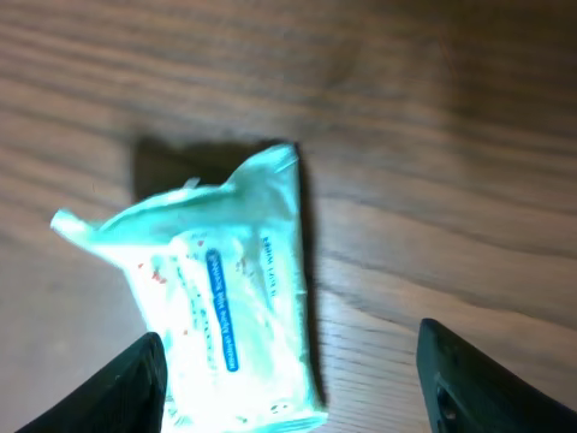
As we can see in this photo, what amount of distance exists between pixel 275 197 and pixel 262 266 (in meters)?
0.024

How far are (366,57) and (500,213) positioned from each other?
0.235 ft

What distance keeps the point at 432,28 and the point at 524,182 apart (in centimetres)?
6.0

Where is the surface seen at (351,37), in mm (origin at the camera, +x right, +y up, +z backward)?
(20, 57, -124)

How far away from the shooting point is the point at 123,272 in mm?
171

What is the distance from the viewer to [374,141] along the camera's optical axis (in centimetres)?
13.5

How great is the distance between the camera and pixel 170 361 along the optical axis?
0.486ft

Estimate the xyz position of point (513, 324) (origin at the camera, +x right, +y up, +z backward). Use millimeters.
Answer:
(88, -42, -153)

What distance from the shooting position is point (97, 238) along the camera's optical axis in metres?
0.131

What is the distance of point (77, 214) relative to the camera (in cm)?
16.3

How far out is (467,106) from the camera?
0.415 ft

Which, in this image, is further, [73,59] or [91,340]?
[91,340]

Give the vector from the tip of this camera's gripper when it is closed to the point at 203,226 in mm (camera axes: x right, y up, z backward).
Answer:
(-26, 31, -32)

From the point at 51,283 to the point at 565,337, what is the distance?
22.1cm

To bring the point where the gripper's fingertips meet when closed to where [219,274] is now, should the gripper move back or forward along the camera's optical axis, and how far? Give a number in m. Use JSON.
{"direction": "forward", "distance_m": 0.037}

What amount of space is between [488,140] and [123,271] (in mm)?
153

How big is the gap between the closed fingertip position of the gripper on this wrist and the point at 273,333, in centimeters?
5.3

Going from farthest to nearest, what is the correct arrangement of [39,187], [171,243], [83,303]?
1. [83,303]
2. [39,187]
3. [171,243]

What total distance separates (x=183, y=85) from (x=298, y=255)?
0.073 metres

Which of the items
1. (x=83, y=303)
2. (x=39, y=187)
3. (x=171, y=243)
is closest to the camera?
(x=171, y=243)

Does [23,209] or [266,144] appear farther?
[23,209]

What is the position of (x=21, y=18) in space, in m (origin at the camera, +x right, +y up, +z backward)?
(-0.095, 0.071, -0.135)

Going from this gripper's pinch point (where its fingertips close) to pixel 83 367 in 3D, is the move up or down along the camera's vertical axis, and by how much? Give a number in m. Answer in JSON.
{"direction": "down", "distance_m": 0.043}

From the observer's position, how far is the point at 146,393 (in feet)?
0.272

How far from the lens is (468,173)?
0.441 feet

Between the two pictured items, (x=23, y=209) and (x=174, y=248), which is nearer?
(x=174, y=248)

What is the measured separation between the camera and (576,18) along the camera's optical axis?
4.48 inches
